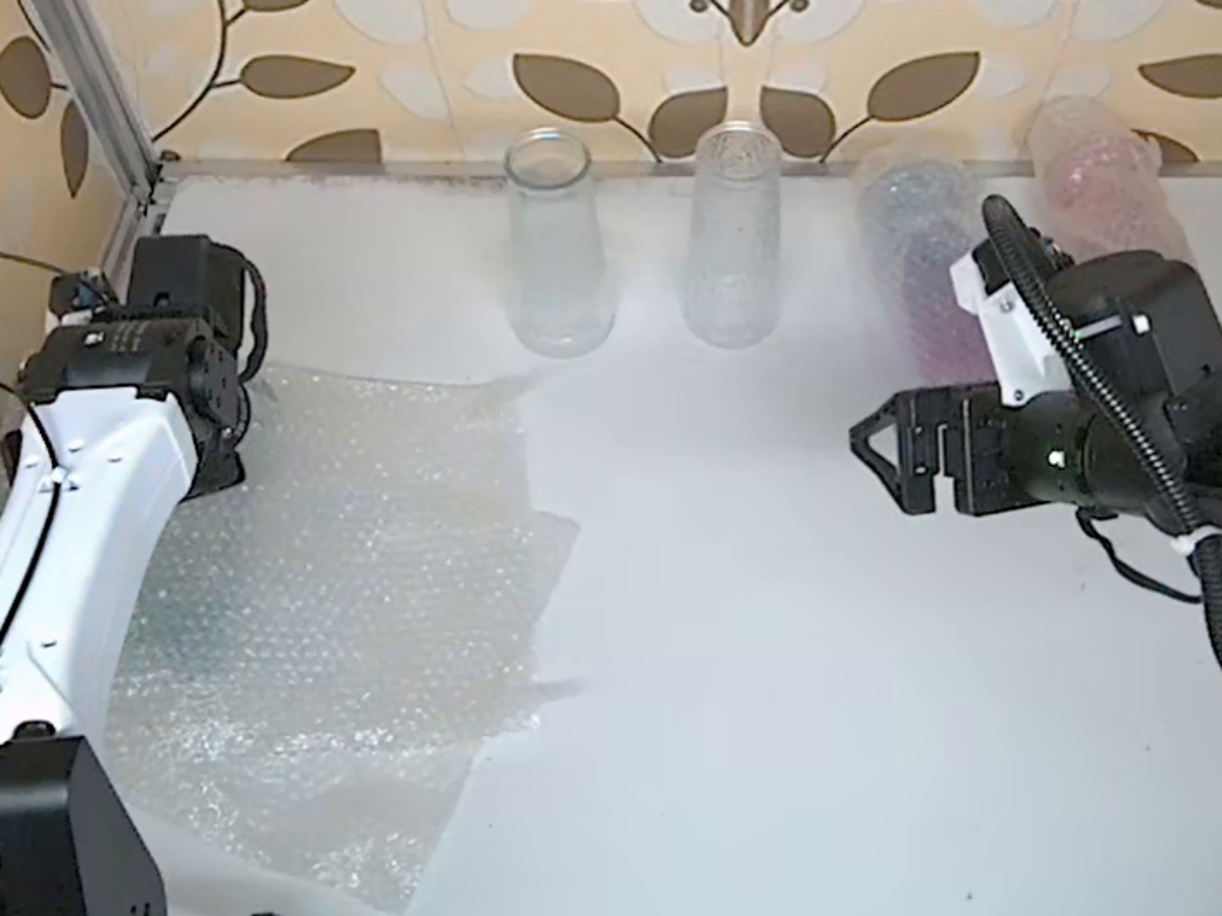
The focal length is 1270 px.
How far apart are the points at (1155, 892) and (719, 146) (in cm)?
60.4
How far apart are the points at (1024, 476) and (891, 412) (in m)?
0.076
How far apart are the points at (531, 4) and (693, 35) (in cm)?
14.8
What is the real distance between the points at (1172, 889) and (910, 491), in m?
0.374
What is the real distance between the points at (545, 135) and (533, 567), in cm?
32.8
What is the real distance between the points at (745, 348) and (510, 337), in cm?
20.3
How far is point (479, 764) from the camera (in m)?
0.876
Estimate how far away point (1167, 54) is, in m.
1.165
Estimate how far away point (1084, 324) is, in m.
0.564
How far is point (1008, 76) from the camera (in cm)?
118.4
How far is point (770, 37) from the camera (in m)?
1.149
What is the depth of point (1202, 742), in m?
0.874
